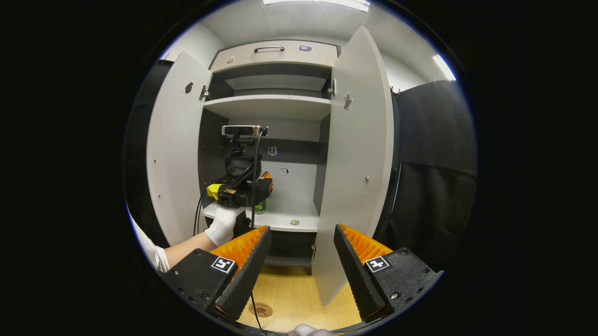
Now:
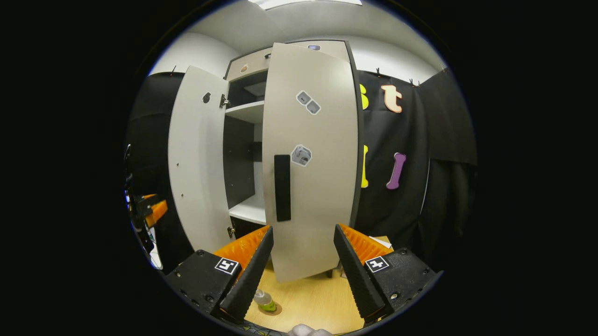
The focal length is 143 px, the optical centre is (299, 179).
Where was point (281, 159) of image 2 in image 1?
moved
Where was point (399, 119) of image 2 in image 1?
hidden
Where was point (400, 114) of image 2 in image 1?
hidden
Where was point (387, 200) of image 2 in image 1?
hidden
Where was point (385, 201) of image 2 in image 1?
hidden
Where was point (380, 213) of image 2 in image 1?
hidden
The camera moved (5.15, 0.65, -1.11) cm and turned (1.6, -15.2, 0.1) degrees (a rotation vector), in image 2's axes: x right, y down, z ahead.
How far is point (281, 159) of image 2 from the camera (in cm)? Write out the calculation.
Match in image 1: it moved, so can't triangulate
Depth by eye ≈ 25.7 cm
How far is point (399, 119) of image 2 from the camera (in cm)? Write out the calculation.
Match in image 1: hidden, so can't triangulate
Depth by eye ≈ 69.5 cm
